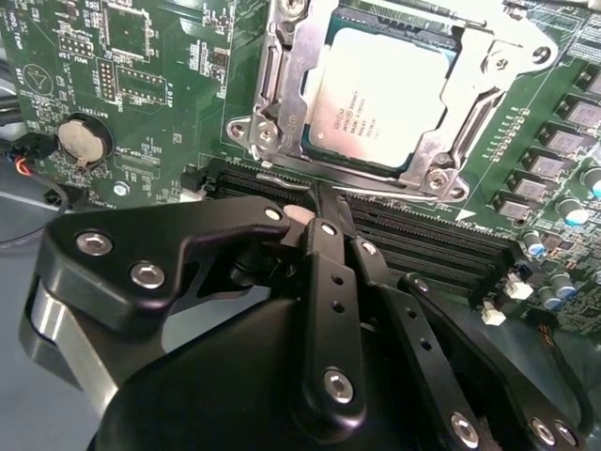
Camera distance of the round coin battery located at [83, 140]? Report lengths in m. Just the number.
0.160
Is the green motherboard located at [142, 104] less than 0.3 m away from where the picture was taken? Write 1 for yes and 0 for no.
1
